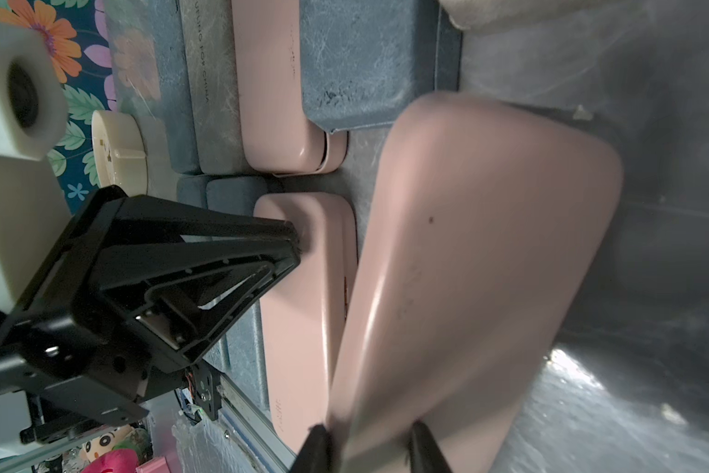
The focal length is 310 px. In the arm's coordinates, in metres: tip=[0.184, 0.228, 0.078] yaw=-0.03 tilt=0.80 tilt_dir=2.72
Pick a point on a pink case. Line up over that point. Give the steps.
Pink case: at (306, 303)
Going straight down, the gripper lands at: (358, 443)
Gap right in the image ~ -0.081 m
Gap up in the image ~ 0.016 m
Image right, in the arm's axes = (cos(yaw), sin(yaw)) = (cos(-0.03), sin(-0.03)) = (1.000, -0.030)
Image up, in the arm's axes = (-sin(yaw), cos(yaw)) = (0.030, 1.000)
Move = gap right * image right + gap up * image up = -0.081 * (1.000, -0.030) + 0.016 * (0.030, 1.000) = (-0.081, 0.018) m
Goal = tip + move = (0.184, 0.228) + (-0.081, 0.018) = (0.103, 0.246) m
Length of the move = sqrt((-0.081)**2 + 0.018**2) = 0.083 m
Lined up before the move (within 0.02 m)? 0.083 >= 0.02, so no
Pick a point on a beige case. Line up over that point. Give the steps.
Beige case: at (499, 188)
Going straight down, the gripper lands at: (358, 443)
Gap right in the image ~ 0.030 m
Gap up in the image ~ 0.071 m
Image right, in the arm's axes = (cos(yaw), sin(yaw)) = (cos(-0.03), sin(-0.03)) = (1.000, -0.030)
Image up, in the arm's axes = (-sin(yaw), cos(yaw)) = (0.030, 1.000)
Move = gap right * image right + gap up * image up = 0.030 * (1.000, -0.030) + 0.071 * (0.030, 1.000) = (0.032, 0.070) m
Goal = tip + move = (0.184, 0.228) + (0.032, 0.070) = (0.216, 0.298) m
Length of the move = sqrt(0.032**2 + 0.070**2) = 0.077 m
Lined up before the move (within 0.02 m)? 0.077 >= 0.02, so no
